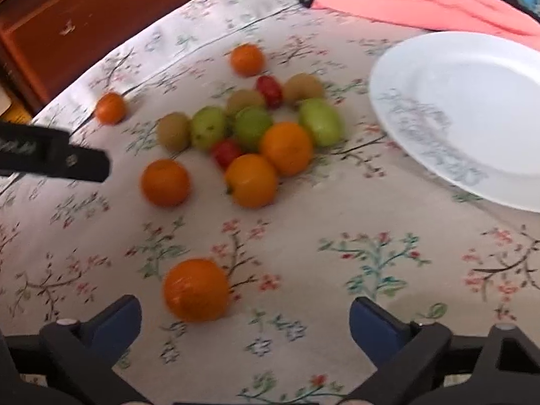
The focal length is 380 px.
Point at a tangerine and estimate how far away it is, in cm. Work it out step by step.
Location: (195, 287)
Edge pixels: (163, 290), (230, 290)
Apparent size = 230 - 163 = 67 px
Physical size ≈ 3.3 cm
Depth = focal length · physical size / apparent size = 380 · 3.3 / 67 = 18.7 cm
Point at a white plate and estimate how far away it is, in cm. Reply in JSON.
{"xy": [492, 115], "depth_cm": 21.9}
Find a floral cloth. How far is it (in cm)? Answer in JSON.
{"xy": [366, 222], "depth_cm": 20.0}
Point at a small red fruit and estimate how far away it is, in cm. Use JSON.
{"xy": [268, 86], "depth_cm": 26.9}
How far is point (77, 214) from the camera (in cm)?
26.1
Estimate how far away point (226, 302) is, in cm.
18.4
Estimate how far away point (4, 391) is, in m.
0.05
